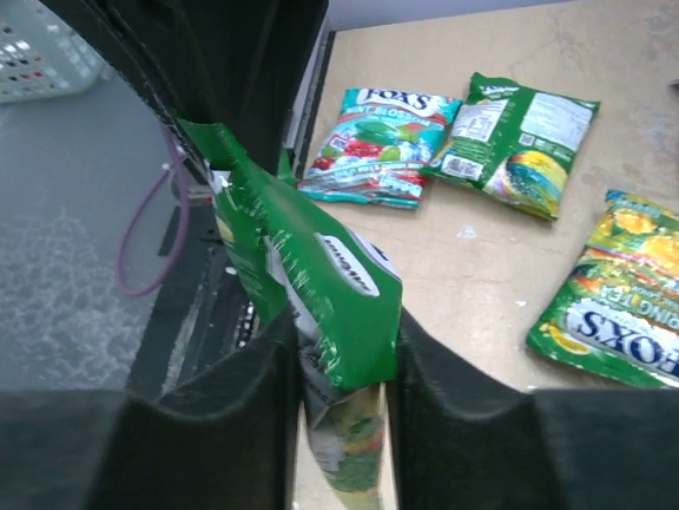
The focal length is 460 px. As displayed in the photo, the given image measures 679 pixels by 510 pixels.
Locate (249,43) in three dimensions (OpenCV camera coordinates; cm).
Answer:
(-2.7, -6.4, 14.0)

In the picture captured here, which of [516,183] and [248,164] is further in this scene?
[516,183]

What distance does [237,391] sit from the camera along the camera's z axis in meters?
0.077

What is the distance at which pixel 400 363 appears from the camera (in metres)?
0.098

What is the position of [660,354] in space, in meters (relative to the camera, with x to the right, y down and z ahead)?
(0.229, 0.071, 0.322)

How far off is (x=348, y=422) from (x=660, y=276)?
326mm

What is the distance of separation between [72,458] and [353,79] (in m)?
0.604

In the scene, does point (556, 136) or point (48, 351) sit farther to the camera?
point (48, 351)

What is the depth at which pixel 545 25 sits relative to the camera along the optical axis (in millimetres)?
551

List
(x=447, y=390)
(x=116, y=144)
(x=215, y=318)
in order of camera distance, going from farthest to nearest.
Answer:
(x=116, y=144), (x=215, y=318), (x=447, y=390)

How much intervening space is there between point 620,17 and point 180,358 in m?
0.612

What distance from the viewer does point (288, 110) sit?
16.5 cm

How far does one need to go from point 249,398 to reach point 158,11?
93 mm

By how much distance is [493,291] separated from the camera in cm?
40.1

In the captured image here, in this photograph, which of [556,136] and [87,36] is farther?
[556,136]

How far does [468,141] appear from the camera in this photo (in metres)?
0.444

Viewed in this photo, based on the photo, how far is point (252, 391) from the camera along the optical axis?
77 millimetres

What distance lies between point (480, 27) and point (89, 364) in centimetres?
59.2

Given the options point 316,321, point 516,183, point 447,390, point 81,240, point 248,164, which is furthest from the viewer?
point 81,240

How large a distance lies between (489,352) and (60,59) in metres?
0.686

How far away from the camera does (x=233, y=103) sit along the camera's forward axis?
0.470ft

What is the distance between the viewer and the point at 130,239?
53.1 centimetres

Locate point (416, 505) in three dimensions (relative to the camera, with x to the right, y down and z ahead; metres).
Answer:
(0.013, 0.041, 0.075)
